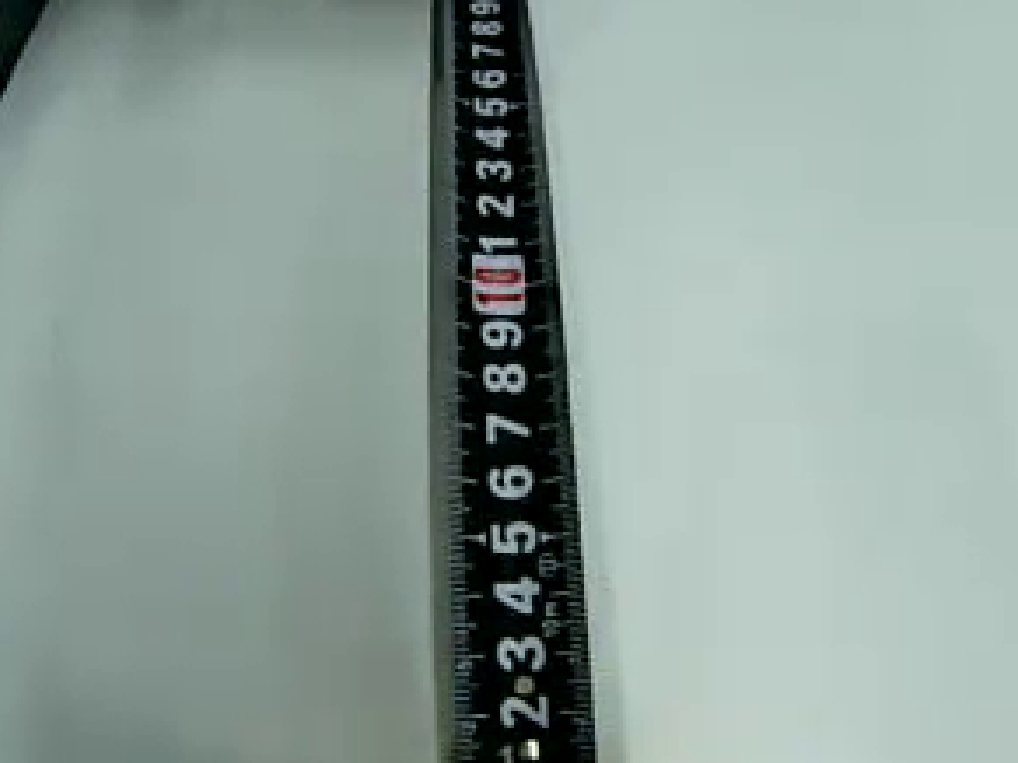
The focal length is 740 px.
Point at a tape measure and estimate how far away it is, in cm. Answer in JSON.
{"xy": [519, 687], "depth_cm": 11.2}
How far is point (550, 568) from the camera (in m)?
0.118
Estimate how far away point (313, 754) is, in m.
0.125
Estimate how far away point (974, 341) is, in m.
0.148
